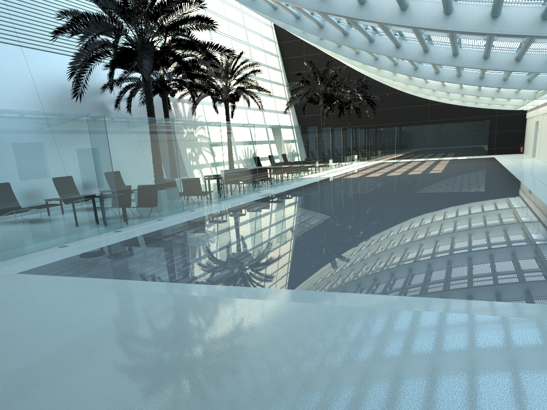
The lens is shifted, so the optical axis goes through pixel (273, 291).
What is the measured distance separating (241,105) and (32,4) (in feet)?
54.5

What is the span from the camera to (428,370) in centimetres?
356

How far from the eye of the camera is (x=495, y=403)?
120 inches

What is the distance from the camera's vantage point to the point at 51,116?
9.39m

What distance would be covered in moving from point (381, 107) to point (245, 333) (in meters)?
39.8

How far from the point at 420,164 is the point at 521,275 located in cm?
2786

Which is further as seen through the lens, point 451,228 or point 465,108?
point 465,108

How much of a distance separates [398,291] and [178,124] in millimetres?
10195

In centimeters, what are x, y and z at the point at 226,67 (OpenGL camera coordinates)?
(-252, 1194, -2480)

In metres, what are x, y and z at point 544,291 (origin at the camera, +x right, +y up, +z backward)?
(3.06, 0.00, -5.26)

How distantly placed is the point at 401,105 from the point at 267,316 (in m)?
39.1

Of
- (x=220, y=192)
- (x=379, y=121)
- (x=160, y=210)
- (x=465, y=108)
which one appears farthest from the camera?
(x=379, y=121)

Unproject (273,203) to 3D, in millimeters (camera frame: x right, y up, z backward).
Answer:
(-9, 2840, -15031)

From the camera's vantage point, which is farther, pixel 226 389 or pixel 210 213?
pixel 210 213

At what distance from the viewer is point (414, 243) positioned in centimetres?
810

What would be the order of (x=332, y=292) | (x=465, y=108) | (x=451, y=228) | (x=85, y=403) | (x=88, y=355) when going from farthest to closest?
(x=465, y=108), (x=451, y=228), (x=332, y=292), (x=88, y=355), (x=85, y=403)

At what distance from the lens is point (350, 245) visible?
8.21 meters

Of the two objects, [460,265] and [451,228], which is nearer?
[460,265]

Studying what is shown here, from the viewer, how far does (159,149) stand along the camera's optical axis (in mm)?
12758

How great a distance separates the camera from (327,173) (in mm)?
27487

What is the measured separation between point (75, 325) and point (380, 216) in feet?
26.4

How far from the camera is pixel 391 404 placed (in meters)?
3.12

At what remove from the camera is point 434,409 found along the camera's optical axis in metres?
3.04
